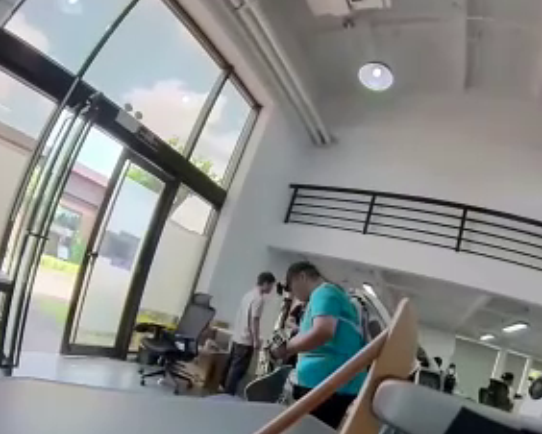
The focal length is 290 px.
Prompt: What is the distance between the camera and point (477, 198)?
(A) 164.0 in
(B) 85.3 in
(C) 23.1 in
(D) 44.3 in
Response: A

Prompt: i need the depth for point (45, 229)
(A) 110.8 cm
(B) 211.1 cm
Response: B

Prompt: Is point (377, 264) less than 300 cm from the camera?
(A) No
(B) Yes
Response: A

